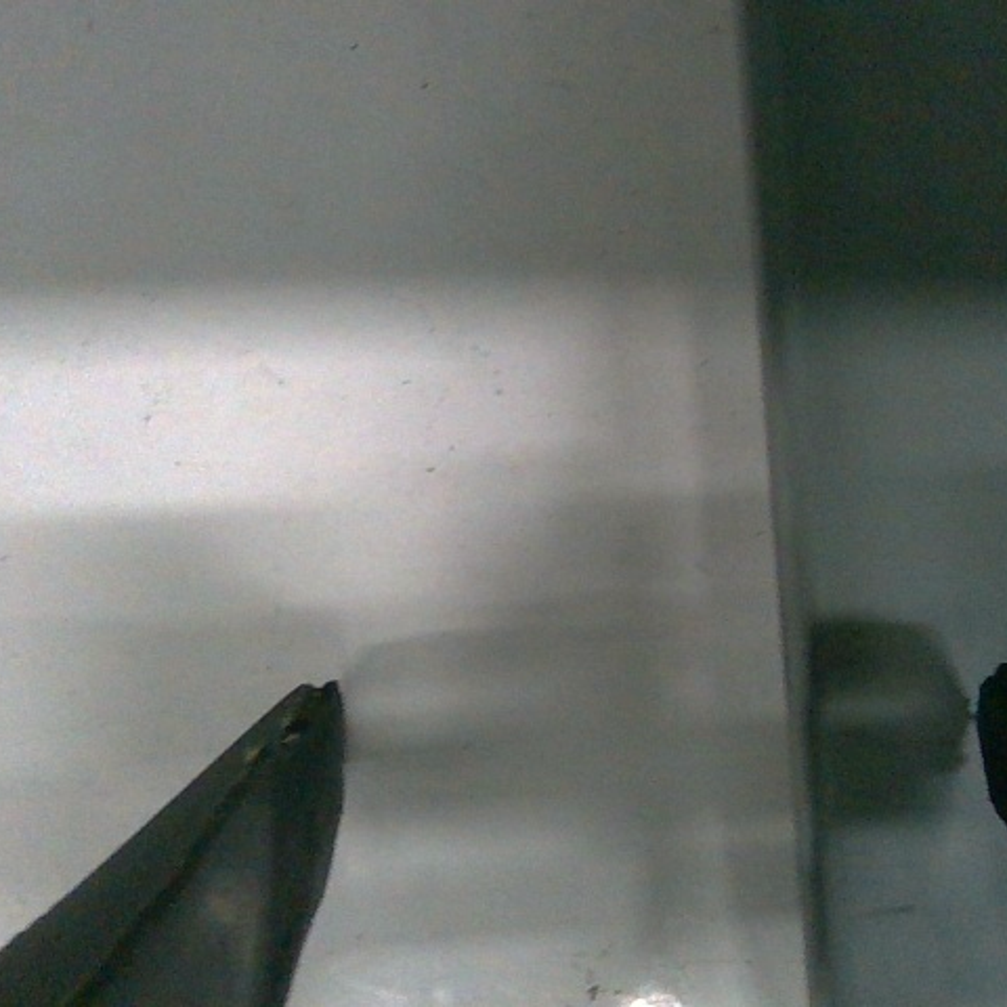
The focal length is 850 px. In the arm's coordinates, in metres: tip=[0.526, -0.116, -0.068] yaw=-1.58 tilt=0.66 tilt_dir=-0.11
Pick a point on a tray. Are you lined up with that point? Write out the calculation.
Tray: pixel (999, 422)
Where the gripper would land if it went straight down: (647, 709)
Error right in the picture ~ 0.046 m
Error up in the picture ~ 0.034 m
Picture right, in the arm's axes = (cos(yaw), sin(yaw)) = (cos(-1.58), sin(-1.58)) = (-0.009, -1.000)
Picture up, in the arm's axes = (-sin(yaw), cos(yaw)) = (1.000, -0.009)
Move = error right * picture right + error up * picture up = 0.046 * (-0.009, -1.000) + 0.034 * (1.000, -0.009) = (0.034, -0.046) m
New position = tip + move = (0.526, -0.116) + (0.034, -0.046) = (0.560, -0.162) m
Distance to move = sqrt(0.034**2 + (-0.046)**2) = 0.057 m
Lined up (within 0.02 m)? 0.057 >= 0.02, so no
